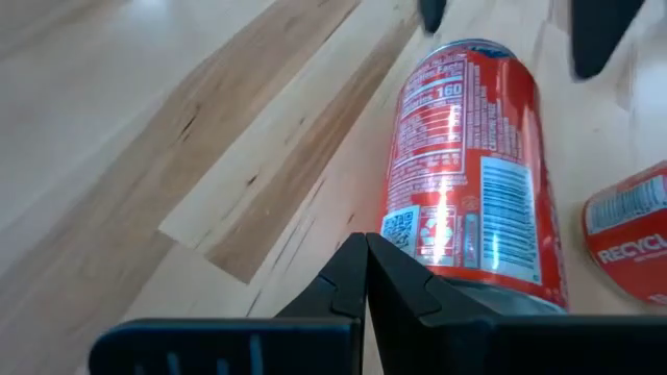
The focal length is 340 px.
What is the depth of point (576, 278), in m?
0.178
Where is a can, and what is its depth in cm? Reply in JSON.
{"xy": [469, 214], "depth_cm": 10.3}
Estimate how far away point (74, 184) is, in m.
0.137
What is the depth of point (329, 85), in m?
0.197
